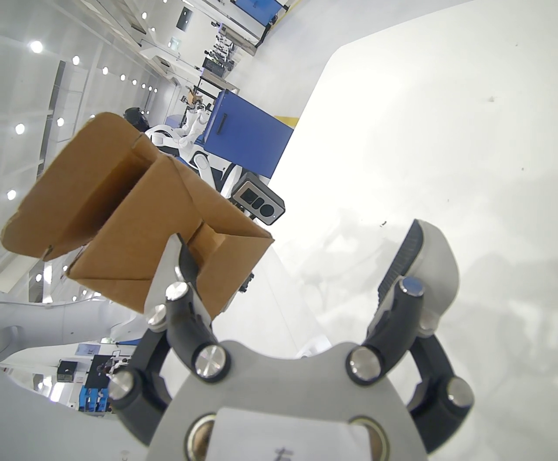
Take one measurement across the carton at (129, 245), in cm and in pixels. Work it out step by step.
Physical span ≈ 8.4 cm
Opposite edges: (96, 291), (188, 167)
Span in pixels = sqrt((188 - 96)^2 + (291 - 167)^2) = 154 px
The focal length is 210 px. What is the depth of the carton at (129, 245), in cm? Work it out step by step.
Distance = focal length * physical span / span in pixels = 210 * 8.4 / 154 = 11.5 cm
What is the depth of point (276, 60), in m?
3.369
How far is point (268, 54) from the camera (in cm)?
384.2
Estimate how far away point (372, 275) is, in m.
0.314
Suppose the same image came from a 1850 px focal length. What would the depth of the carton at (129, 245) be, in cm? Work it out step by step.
Distance = focal length * physical span / span in pixels = 1850 * 8.4 / 154 = 100.9 cm
